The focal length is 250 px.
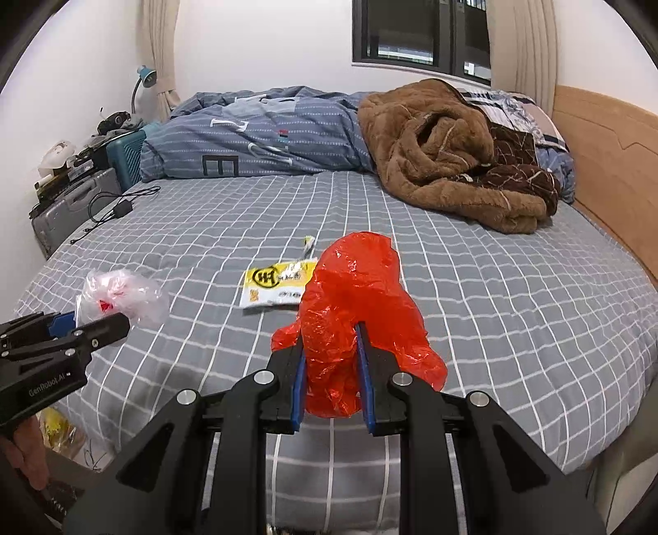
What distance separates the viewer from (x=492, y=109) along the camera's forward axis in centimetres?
73.4

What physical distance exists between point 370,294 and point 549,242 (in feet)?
2.24

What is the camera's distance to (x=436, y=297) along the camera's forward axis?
0.35 meters

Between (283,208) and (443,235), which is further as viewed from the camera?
(283,208)

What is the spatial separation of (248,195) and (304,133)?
29.1cm

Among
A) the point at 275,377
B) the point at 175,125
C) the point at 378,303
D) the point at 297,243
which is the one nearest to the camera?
the point at 275,377

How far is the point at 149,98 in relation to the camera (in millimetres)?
818

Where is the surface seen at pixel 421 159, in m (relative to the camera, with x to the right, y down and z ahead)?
(0.232, -0.293, 0.614)

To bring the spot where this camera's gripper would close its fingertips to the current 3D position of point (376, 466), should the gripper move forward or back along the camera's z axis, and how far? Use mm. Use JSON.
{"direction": "forward", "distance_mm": 40}

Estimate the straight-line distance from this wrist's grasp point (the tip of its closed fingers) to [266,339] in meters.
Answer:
0.18

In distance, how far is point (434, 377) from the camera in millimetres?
105

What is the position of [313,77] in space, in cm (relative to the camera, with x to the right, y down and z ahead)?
(-10.3, -89.8, 94.7)

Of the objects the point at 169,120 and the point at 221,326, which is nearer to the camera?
the point at 221,326

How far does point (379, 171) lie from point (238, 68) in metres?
0.95

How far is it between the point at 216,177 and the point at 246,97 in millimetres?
456

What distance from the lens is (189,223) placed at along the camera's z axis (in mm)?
528

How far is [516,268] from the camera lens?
0.39 m

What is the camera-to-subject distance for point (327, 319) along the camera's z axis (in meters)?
0.10

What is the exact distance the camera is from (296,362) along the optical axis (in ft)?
0.27

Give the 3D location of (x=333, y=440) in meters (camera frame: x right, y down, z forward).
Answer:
(-0.001, 0.154, 0.190)

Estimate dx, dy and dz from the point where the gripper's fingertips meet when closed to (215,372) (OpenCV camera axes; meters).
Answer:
(-0.135, 0.080, 0.115)

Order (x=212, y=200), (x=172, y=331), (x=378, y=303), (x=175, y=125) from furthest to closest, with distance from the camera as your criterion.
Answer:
(x=175, y=125) > (x=212, y=200) > (x=172, y=331) > (x=378, y=303)

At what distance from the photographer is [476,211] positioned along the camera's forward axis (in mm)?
517

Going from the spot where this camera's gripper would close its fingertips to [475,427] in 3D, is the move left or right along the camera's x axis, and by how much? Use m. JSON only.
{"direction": "right", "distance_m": 0.036}

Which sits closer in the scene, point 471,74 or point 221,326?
point 221,326

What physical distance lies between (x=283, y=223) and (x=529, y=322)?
49.7 centimetres

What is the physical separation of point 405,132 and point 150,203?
84.8 centimetres
